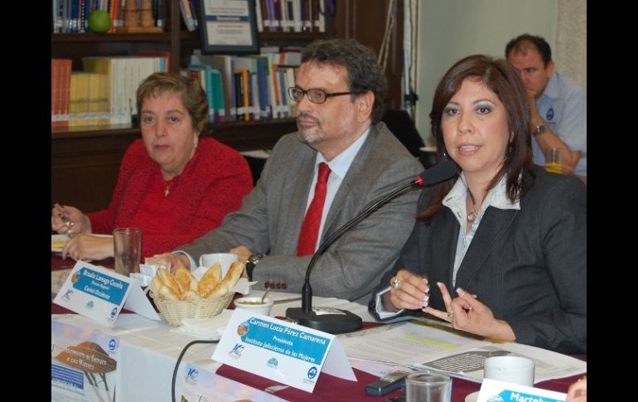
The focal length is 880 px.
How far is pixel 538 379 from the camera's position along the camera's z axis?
1637 millimetres

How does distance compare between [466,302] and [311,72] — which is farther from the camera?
[311,72]

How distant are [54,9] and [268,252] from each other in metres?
2.12

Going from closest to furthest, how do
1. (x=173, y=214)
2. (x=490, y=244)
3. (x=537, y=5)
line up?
(x=490, y=244), (x=173, y=214), (x=537, y=5)

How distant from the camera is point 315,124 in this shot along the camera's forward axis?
8.96 ft

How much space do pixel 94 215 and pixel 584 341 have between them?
2.04m

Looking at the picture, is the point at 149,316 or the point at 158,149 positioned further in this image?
the point at 158,149

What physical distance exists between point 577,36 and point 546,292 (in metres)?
3.38

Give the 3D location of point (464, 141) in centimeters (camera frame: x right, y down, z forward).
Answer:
(36, -15, 219)

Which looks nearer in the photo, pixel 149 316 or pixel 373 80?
pixel 149 316

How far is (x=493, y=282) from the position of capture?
83.7 inches

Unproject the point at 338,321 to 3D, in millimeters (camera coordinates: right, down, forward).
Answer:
(45, 276, 2012)

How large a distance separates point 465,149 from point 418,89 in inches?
148

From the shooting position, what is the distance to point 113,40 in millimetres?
4539

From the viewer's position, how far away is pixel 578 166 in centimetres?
462

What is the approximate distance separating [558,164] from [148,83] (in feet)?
6.75

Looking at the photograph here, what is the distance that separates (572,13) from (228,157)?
278 cm

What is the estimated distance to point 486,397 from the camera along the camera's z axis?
119cm

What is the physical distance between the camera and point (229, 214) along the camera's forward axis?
9.78 ft

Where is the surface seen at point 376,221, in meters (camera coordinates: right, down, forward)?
(0.16, 0.06, 2.50)

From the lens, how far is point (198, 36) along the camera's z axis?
4.88m

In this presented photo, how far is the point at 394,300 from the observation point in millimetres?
2096

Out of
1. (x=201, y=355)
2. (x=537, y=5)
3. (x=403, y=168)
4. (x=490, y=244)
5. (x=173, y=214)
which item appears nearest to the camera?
(x=201, y=355)
